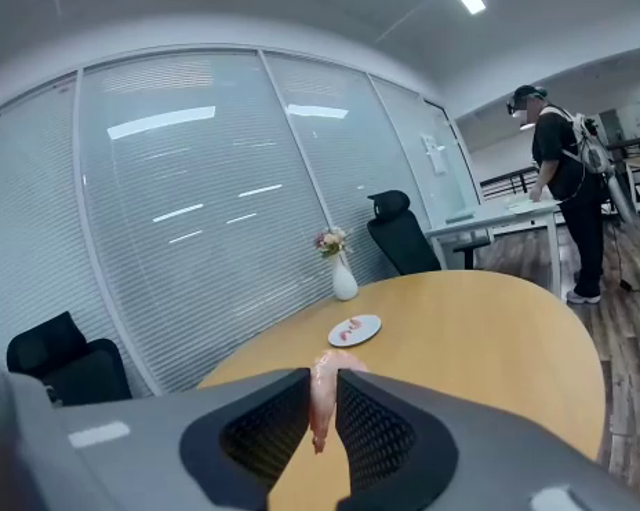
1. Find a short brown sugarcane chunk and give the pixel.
I don't see the short brown sugarcane chunk anywhere in the frame.
2. At what distance from the camera does the pale pink shrimp near (323, 408) appear? Tell me briefly.
Looks like 3.8 inches.
